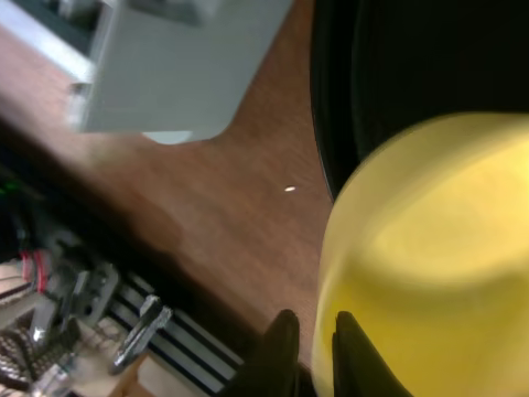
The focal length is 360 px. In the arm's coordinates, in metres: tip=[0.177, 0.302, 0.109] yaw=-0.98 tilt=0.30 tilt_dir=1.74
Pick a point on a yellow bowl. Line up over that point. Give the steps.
Yellow bowl: at (496, 253)
Where the gripper would land: (369, 199)
Error right in the image ≈ 0.055 m
Error up in the image ≈ 0.002 m
Image right, in the arm's axes = (cos(yaw), sin(yaw)) = (cos(-0.98), sin(-0.98)) = (0.557, -0.830)
Image up, in the arm's axes = (-sin(yaw), cos(yaw)) = (0.830, 0.557)
Move = error right × image right + error up × image up = 0.055 × (0.557, -0.830) + 0.002 × (0.830, 0.557) = (0.032, -0.045) m
Goal = tip + move = (0.177, 0.302) + (0.032, -0.045) = (0.209, 0.257) m
Distance to move = √(0.032² + (-0.045)²) = 0.055 m
Already lined up (within 0.02 m)? 0.055 ≥ 0.02, so no
